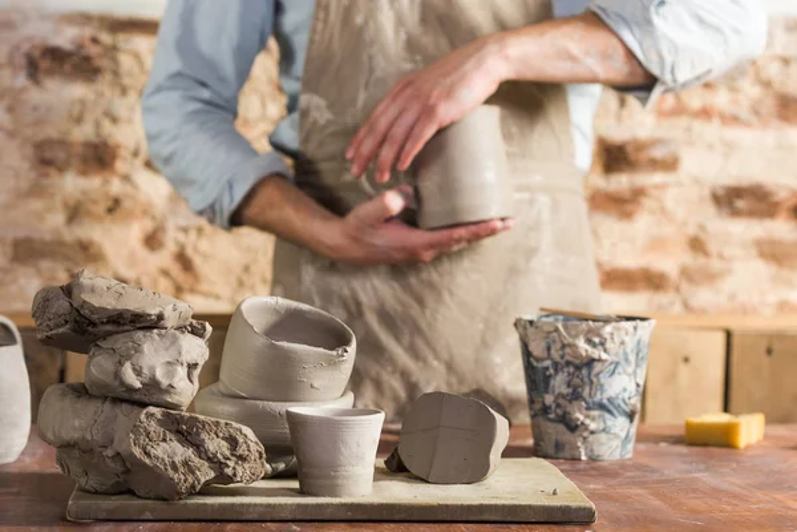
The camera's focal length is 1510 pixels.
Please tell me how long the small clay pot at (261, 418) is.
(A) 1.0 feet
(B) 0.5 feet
(B) 0.5 feet
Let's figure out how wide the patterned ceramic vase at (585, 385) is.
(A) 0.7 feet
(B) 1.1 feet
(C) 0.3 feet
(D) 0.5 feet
(D) 0.5 feet
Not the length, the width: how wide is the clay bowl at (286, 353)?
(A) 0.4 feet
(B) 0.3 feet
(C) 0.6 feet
(A) 0.4 feet
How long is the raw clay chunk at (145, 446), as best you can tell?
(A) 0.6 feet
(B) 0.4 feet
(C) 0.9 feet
(A) 0.6 feet
